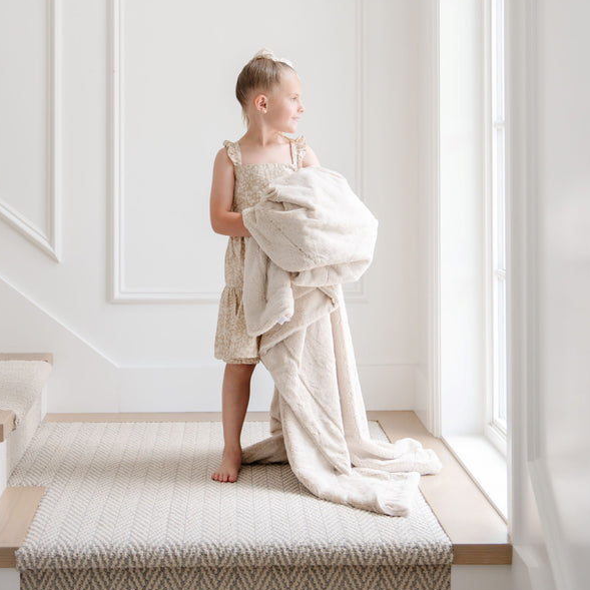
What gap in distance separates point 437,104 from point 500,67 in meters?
0.22

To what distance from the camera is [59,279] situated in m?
2.97

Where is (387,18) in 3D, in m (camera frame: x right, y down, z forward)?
(0.33, -0.98, 3.00)

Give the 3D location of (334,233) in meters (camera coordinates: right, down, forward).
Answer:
(0.09, -0.15, 2.04)

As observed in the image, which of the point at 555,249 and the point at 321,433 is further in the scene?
the point at 321,433

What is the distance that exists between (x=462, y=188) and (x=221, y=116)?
0.90 metres

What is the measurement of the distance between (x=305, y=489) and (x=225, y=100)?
1473mm

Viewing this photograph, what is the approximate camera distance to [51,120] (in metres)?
2.91

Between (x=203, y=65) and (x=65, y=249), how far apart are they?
32.0 inches

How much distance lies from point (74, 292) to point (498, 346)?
1467 mm

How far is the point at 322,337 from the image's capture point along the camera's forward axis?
2188mm

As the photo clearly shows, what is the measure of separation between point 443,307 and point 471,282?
0.38ft

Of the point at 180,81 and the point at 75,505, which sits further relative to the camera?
the point at 180,81

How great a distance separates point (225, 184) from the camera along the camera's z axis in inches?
87.2

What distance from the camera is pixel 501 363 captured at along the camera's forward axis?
2.62 m

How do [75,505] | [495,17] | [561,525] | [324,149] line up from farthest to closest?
[324,149]
[495,17]
[75,505]
[561,525]

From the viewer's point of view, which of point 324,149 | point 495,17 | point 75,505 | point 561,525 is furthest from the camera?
point 324,149

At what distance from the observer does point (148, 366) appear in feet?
9.87

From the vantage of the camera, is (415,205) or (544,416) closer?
(544,416)

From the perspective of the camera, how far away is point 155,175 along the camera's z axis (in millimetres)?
2976

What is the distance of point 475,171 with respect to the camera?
266 cm

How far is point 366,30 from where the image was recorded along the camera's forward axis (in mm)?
2989

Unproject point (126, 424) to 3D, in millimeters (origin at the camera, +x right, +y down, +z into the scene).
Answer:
(-557, 428, 2788)
